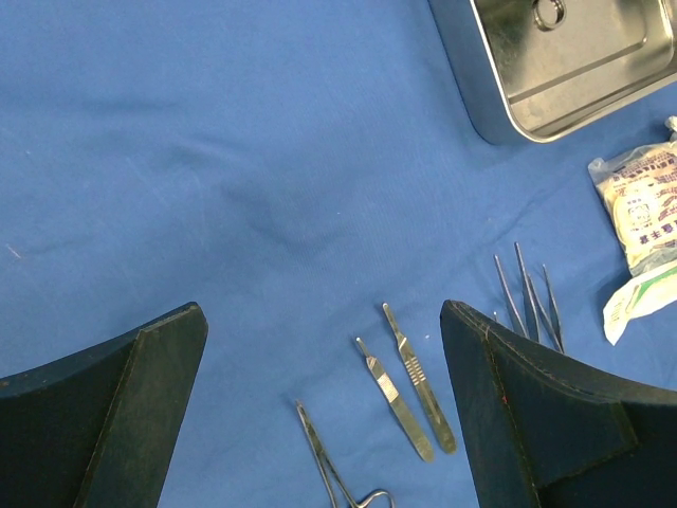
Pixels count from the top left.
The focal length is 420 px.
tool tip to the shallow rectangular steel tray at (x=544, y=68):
28cm
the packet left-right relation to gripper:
right
